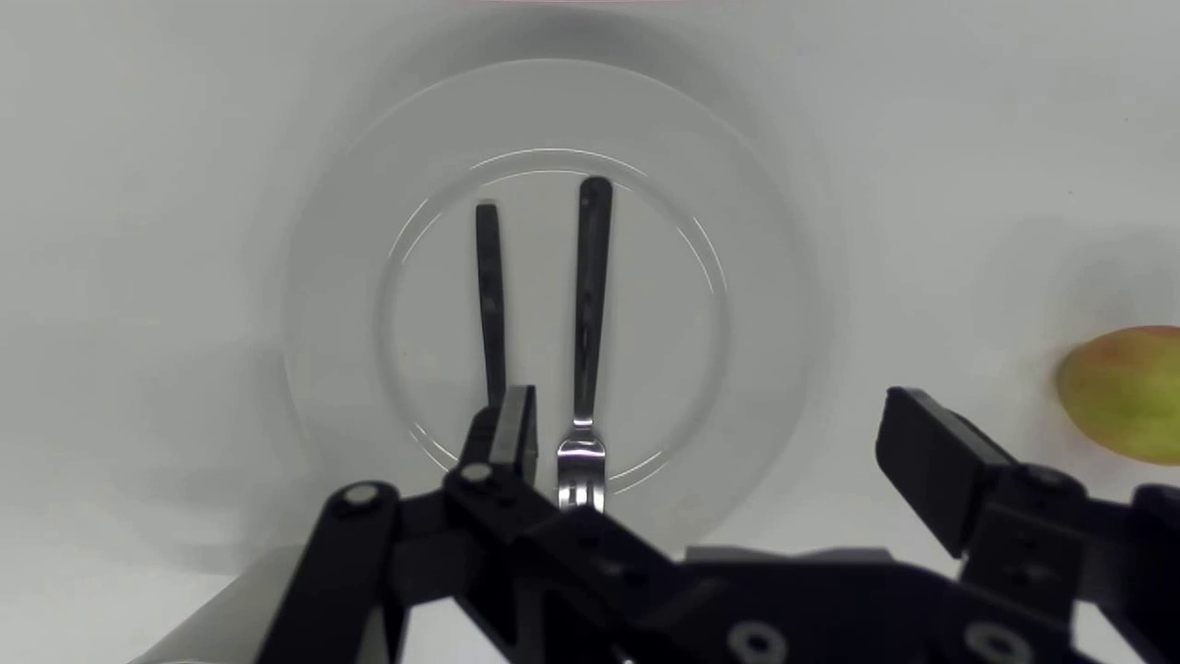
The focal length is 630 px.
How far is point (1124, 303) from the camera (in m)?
0.34
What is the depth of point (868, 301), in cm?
33.6
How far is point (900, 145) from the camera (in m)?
0.32
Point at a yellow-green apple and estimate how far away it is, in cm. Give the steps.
Position in the image: (1128, 397)
Endpoints: (1116, 331), (1116, 453)
Span in pixels = 453 - 331 = 122 px
Real span ≈ 6.1 cm
Distance = focal length · real span / span in pixels = 630 · 6.1 / 122 = 31.5 cm
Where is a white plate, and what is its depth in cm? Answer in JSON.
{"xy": [543, 296], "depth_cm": 31.7}
